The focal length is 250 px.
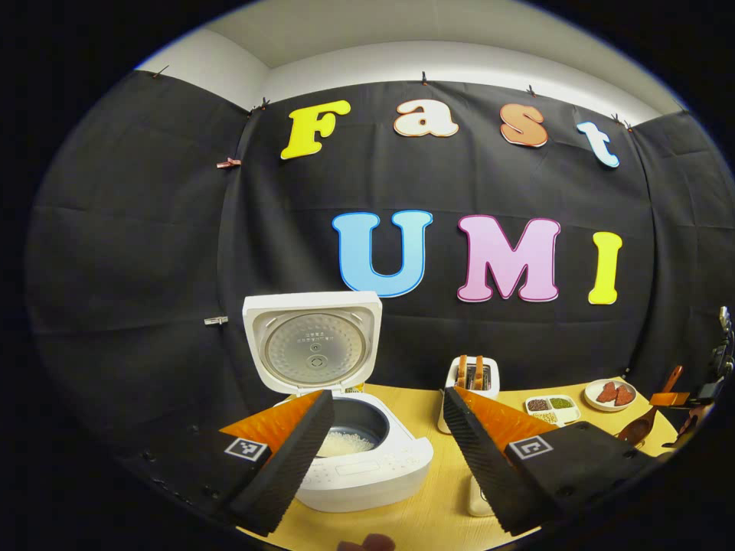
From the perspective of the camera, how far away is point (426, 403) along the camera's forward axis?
63.7cm

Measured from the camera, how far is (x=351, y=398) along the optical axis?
0.453 meters

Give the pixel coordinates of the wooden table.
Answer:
(428, 513)

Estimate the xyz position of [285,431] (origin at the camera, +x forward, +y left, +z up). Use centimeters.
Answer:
(8.8, 4.0, -8.3)

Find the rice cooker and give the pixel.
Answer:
(351, 458)

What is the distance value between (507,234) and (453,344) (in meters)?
0.438

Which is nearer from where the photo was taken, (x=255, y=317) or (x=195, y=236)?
(x=255, y=317)

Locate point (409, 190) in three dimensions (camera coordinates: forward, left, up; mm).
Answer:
(747, -133, 314)

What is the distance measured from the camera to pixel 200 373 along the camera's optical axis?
71.9 centimetres

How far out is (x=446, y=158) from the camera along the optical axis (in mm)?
706

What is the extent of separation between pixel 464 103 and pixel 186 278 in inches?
50.41

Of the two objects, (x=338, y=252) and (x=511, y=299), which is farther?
(x=338, y=252)

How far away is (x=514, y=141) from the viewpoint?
623 mm

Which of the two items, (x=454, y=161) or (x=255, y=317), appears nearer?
(x=255, y=317)

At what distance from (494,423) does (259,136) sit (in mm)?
1230

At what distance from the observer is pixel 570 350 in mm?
609

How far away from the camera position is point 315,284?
0.835 metres

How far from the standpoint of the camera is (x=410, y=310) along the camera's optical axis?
29.89 inches

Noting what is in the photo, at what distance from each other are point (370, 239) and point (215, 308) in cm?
68.7
